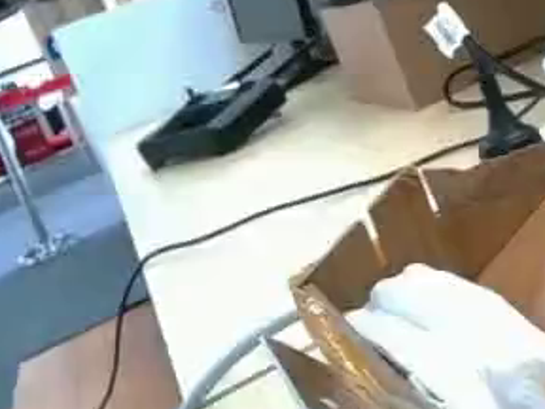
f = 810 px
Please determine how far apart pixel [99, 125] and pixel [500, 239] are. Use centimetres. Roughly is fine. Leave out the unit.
157

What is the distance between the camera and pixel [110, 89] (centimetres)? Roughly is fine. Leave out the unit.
177

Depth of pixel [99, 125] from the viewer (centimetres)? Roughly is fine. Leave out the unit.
178

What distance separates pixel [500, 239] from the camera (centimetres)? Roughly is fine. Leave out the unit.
28

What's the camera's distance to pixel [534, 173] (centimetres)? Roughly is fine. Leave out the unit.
28

